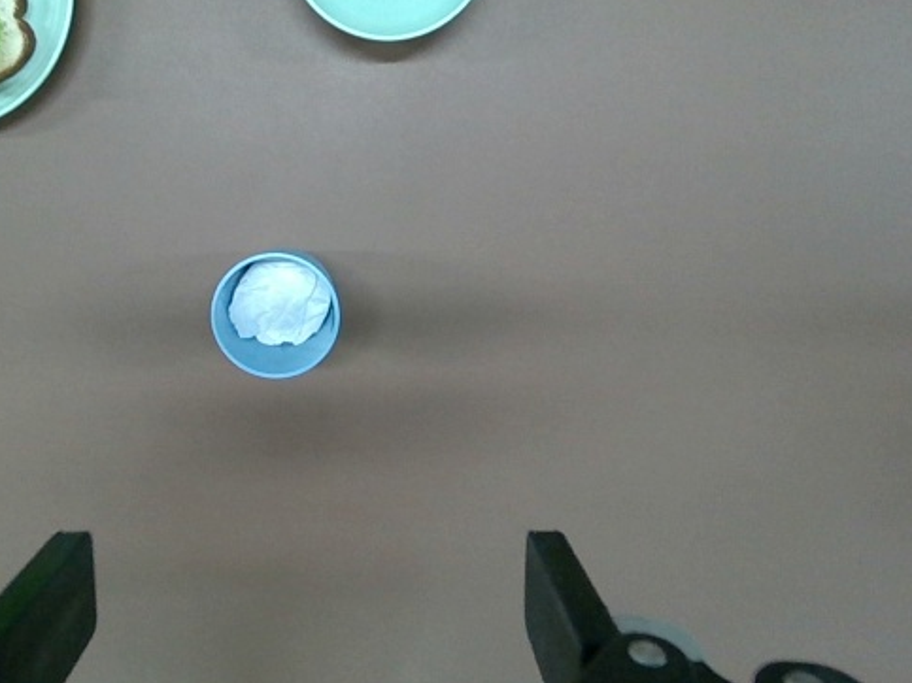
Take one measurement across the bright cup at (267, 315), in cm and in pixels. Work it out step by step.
Real size ≈ 8.6 cm
Opposite edges: (212, 315), (338, 315)
Size in pixels = 338 − 212 = 126 px
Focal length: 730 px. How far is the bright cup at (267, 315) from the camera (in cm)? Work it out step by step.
Depth = focal length × real size ÷ size in pixels = 730 × 8.6 ÷ 126 = 49.8 cm
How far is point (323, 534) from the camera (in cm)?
58.5
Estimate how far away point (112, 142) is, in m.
0.533
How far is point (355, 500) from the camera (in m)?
0.581
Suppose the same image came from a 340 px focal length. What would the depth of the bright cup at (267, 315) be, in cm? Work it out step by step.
Depth = focal length × real size ÷ size in pixels = 340 × 8.6 ÷ 126 = 23.2 cm
